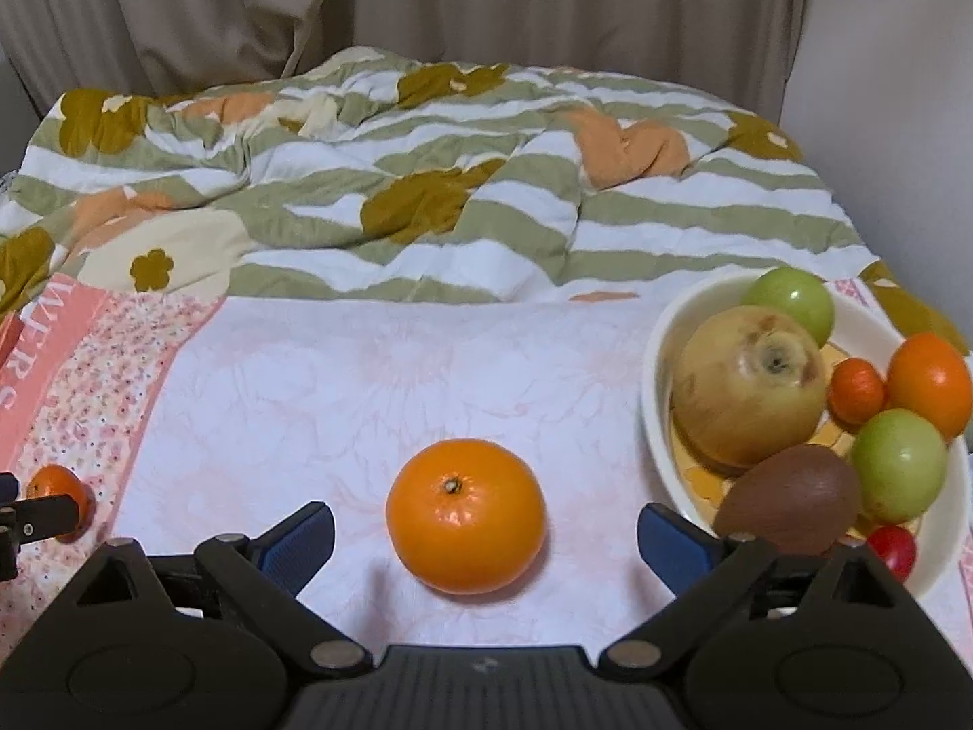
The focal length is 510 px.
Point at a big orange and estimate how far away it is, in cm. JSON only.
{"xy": [467, 502], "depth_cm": 16.6}
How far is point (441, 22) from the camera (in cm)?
102.2
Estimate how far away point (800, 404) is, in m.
0.174
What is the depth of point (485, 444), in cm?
18.3
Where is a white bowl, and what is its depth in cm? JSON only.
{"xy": [862, 333], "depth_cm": 24.1}
